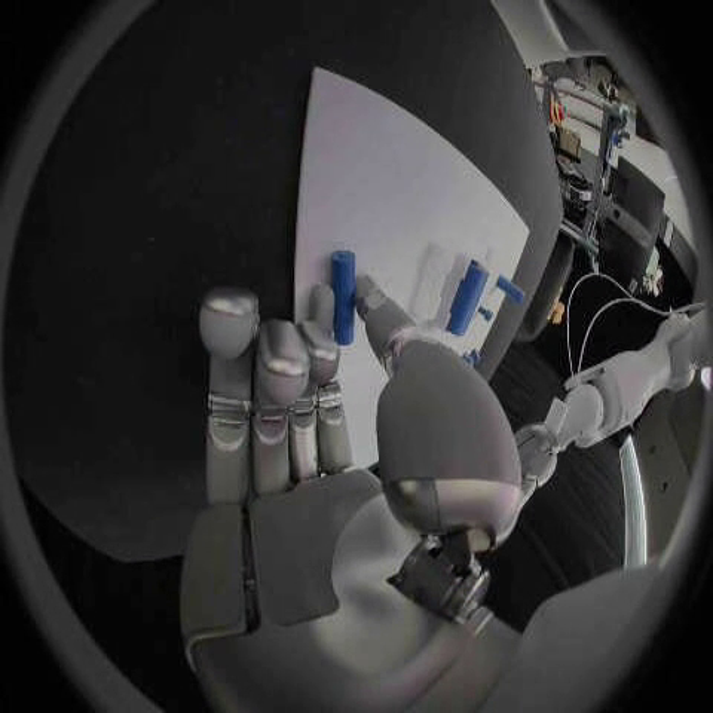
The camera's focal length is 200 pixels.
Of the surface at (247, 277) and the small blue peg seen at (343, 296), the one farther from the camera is the small blue peg seen at (343, 296).
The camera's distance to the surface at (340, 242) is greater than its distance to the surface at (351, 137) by 0.03 m.
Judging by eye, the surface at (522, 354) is 1.84 m from the camera.
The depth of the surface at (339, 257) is 0.11 m.
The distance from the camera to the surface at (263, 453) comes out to 0.08 m.
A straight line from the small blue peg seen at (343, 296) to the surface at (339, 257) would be 0.02 m long.
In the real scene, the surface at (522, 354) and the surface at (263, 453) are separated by 2.72 m, point to point.
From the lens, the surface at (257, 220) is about 0.09 m away.
